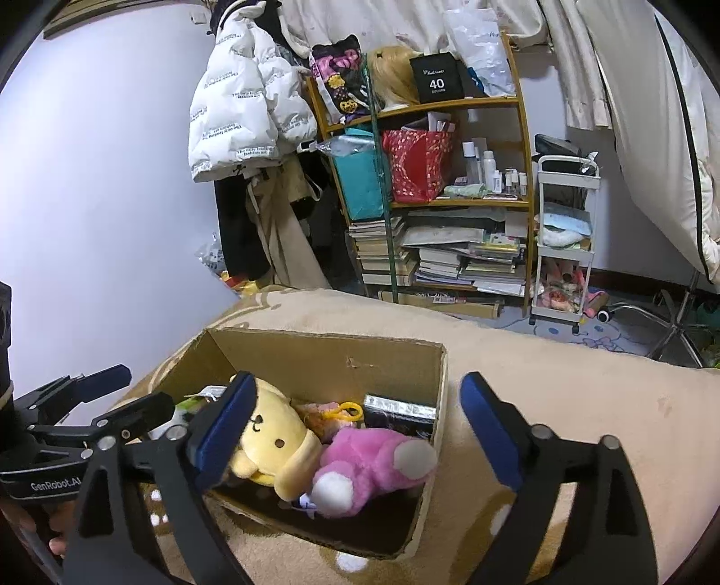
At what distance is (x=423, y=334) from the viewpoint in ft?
1.209

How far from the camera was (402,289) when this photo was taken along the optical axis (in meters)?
1.103

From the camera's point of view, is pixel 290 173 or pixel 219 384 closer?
pixel 219 384

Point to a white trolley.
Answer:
(567, 234)

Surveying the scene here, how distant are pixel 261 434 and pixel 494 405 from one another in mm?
145

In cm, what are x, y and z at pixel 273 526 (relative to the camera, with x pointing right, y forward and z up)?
(-4.4, 10.3, -11.8)

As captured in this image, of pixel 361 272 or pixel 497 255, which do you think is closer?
pixel 497 255

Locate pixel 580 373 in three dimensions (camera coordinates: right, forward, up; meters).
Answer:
(0.253, 0.234, -0.085)

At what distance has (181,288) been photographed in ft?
3.478

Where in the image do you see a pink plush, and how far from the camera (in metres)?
[369, 464], 0.114 metres

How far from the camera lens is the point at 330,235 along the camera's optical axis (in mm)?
1165

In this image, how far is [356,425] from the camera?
24.2 cm

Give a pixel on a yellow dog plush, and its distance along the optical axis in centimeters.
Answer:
(270, 432), 16.2 centimeters

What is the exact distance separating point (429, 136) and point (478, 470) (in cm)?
84.0

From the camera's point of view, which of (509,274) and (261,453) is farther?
(509,274)

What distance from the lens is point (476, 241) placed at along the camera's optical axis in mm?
864

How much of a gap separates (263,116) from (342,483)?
35.09 inches

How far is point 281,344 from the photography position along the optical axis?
0.237 meters

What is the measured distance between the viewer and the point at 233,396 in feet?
0.285
